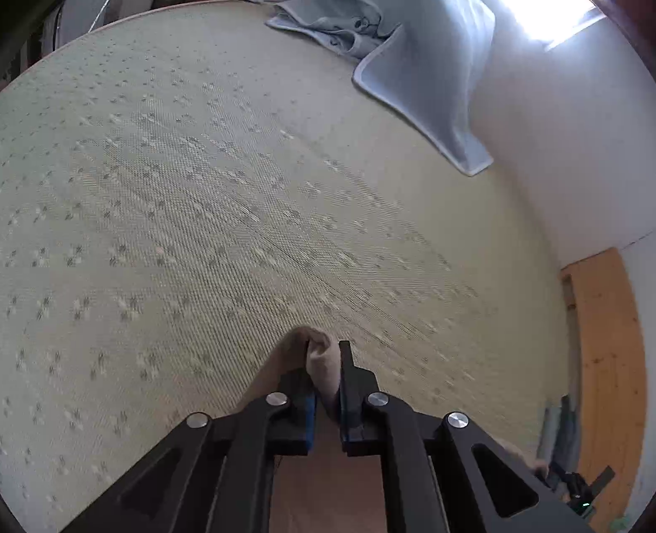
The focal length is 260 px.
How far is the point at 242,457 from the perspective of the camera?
45 millimetres

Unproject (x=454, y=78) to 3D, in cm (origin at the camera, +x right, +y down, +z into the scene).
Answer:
(29.9, -45.7, 44.0)

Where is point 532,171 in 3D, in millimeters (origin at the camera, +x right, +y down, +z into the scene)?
(932, -452, 843)

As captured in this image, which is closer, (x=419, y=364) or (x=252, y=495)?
(x=252, y=495)

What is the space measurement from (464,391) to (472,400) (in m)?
0.02

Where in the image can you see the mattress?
[204,201]

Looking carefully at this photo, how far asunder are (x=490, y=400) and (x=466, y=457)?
0.32 m

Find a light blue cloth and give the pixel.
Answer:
(414,55)

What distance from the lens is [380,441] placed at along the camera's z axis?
58mm

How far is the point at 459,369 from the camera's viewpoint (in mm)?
247

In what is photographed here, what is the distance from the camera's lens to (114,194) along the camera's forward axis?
13.8 cm

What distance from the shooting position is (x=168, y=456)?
0.04m

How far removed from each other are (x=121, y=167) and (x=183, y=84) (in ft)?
0.42

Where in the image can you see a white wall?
(560, 139)

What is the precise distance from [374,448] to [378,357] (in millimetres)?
144

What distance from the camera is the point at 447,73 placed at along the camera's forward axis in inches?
17.25

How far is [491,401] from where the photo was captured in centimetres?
26.3

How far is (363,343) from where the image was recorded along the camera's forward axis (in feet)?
0.64
